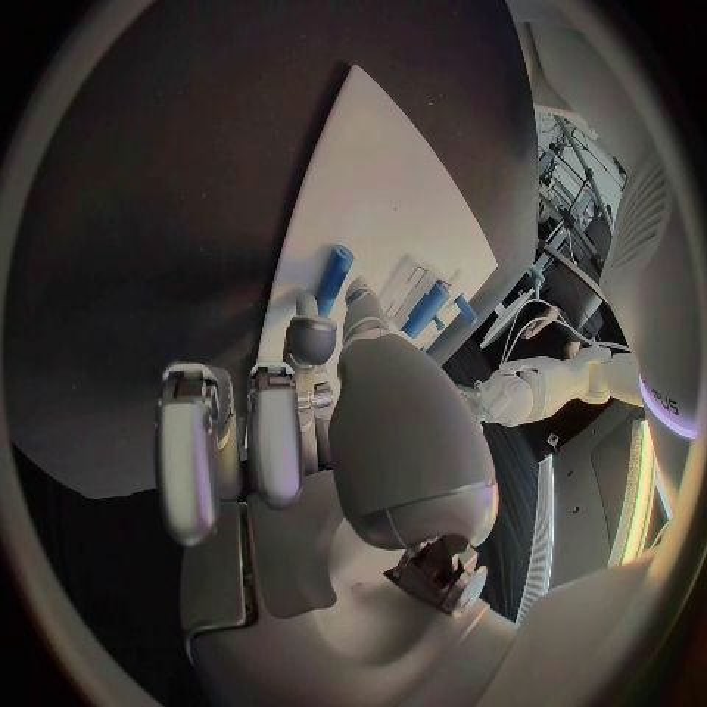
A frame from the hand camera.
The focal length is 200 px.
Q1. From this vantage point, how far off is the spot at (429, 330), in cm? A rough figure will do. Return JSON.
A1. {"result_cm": 33}

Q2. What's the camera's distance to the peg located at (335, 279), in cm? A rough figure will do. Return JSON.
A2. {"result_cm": 12}

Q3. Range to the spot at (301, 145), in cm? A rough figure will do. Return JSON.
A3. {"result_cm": 7}

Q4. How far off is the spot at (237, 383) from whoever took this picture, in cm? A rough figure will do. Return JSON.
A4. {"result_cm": 18}

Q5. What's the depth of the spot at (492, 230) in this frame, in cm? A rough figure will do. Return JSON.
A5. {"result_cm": 21}

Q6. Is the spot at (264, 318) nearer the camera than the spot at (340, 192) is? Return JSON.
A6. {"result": false}

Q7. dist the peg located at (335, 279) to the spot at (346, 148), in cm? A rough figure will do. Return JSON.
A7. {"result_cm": 6}

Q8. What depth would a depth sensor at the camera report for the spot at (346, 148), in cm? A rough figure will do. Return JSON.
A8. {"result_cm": 8}

